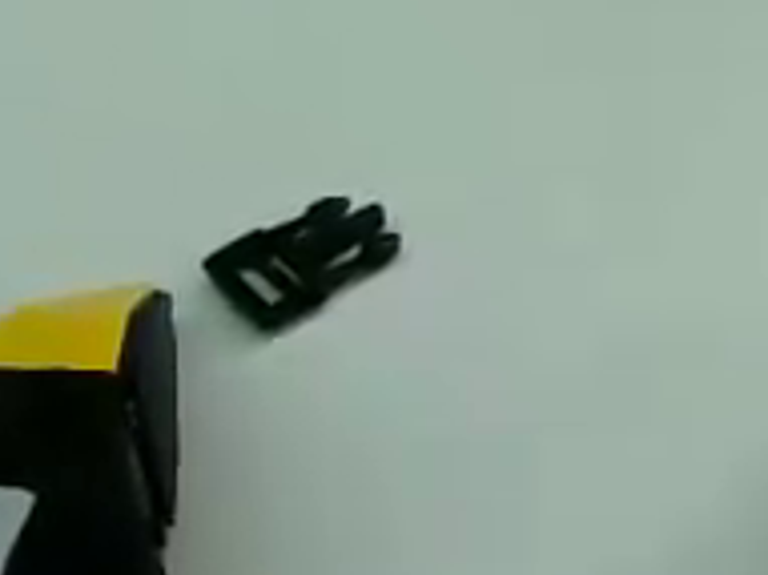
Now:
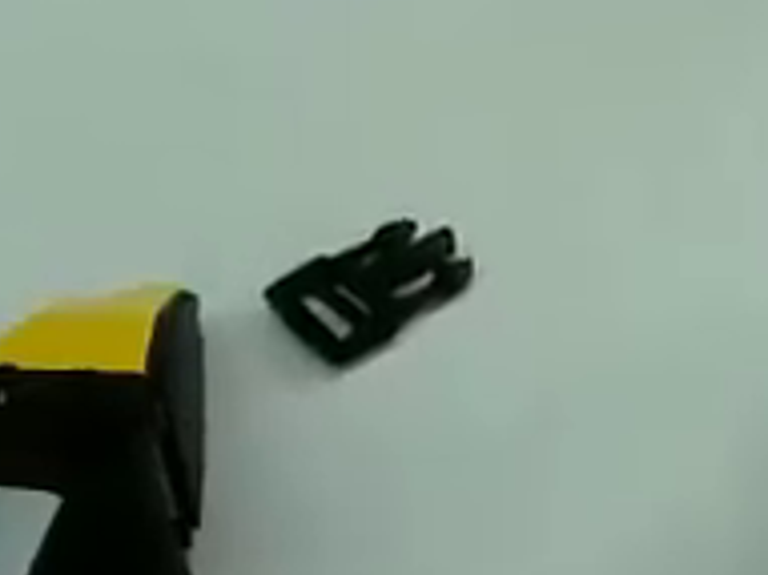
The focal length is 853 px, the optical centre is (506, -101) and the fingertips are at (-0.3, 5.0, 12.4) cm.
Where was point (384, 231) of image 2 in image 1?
[318, 206]
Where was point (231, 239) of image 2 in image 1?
[188, 224]
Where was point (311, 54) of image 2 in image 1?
[275, 48]
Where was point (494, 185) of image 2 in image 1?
[448, 171]
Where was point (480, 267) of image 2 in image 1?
[409, 244]
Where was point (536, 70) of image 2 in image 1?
[496, 62]
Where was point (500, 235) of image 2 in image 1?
[464, 228]
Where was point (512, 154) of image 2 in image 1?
[477, 148]
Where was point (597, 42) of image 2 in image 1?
[558, 35]
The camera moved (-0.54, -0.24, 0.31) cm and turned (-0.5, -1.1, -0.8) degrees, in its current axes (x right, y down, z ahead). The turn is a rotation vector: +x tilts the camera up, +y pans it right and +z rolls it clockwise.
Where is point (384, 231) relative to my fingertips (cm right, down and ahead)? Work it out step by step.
Match in image 1: (318, 206)
Lens distortion: too large to triangulate
Depth by eye: about 13.7 cm
Right of the camera: about -2.1 cm
Down from the camera: about 5.7 cm
Offset = (right, down, depth) - fingertips = (-2.1, 5.7, 13.7) - (-0.3, 5.0, 12.4) = (-1.8, 0.7, 1.3) cm
Between the fingers? maybe
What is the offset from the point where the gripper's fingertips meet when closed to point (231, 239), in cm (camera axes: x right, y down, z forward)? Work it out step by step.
Match in image 1: (188, 224)
Lens distortion: too large to triangulate
Depth by eye: about 14.0 cm
Right of the camera: about -5.0 cm
Down from the camera: about 6.1 cm
Offset = (right, down, depth) - fingertips = (-5.0, 6.1, 14.0) - (-0.3, 5.0, 12.4) = (-4.7, 1.1, 1.6) cm
Between the fingers? no
